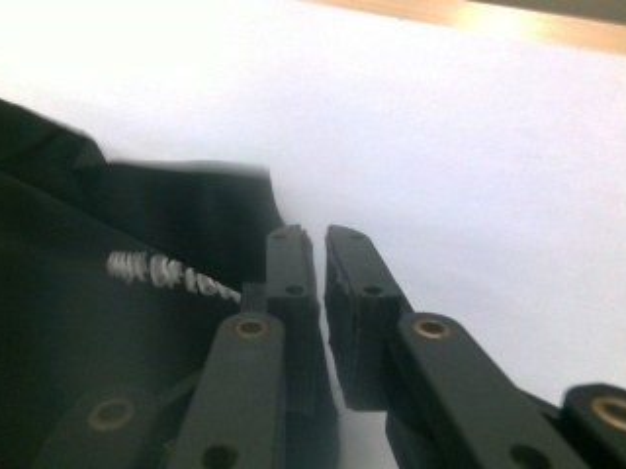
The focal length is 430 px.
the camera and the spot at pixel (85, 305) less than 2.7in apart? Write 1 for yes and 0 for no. 0
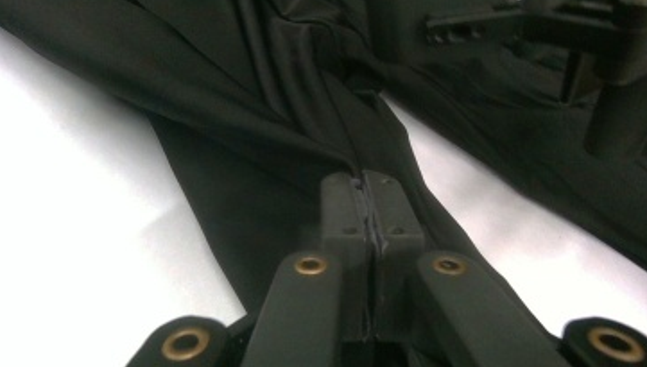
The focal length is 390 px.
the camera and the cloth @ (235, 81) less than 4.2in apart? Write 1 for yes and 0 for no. 0
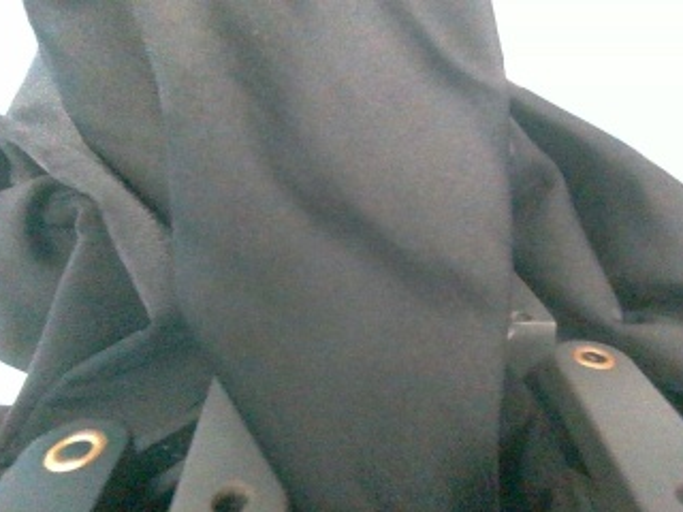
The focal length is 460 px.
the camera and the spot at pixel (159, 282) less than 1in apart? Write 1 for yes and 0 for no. 0
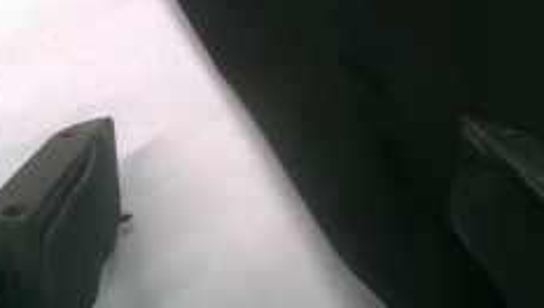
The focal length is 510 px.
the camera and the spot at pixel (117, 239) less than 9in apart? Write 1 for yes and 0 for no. 1
